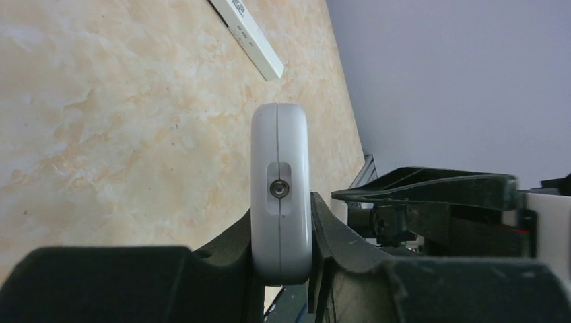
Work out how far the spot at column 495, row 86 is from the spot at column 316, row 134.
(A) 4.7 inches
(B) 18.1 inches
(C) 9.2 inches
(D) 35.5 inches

B

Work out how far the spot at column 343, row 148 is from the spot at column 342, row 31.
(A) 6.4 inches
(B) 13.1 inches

B

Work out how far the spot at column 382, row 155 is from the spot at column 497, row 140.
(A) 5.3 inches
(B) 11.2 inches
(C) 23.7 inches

B

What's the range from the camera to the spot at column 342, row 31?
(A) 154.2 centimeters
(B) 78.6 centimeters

B

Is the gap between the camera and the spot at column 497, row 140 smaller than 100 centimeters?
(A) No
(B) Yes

B

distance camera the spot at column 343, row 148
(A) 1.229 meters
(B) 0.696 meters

B

